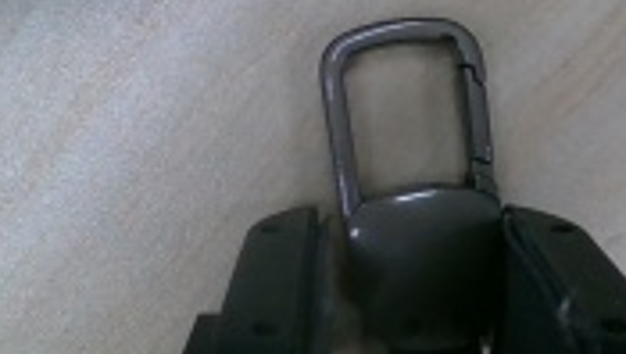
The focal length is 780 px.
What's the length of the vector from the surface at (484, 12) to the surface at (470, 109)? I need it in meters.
About 0.013 m.
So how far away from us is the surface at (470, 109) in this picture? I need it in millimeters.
The camera is 104 mm from the surface at (470, 109).
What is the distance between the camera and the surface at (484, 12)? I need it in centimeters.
It's roughly 10.5 cm from the lens.
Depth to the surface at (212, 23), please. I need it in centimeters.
Close to 10.4 cm.
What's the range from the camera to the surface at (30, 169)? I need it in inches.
4.2 in.
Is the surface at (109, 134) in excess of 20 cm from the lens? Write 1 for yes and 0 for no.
0
